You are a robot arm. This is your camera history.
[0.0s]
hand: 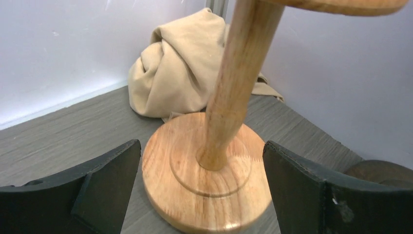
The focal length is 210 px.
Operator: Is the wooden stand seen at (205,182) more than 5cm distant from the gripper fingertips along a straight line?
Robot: yes
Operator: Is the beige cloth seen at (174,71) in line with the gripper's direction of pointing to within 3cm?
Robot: no
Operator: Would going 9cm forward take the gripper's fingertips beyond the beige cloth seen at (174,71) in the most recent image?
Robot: no
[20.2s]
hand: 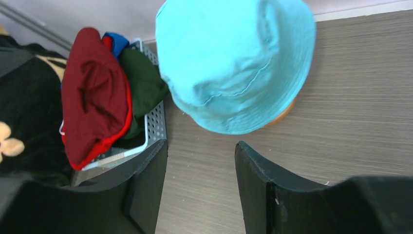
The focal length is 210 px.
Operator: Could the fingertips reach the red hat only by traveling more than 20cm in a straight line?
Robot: yes
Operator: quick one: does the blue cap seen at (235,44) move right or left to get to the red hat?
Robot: left
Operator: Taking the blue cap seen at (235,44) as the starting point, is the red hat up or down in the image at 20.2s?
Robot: down
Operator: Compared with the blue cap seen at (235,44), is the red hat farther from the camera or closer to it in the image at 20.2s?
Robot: farther
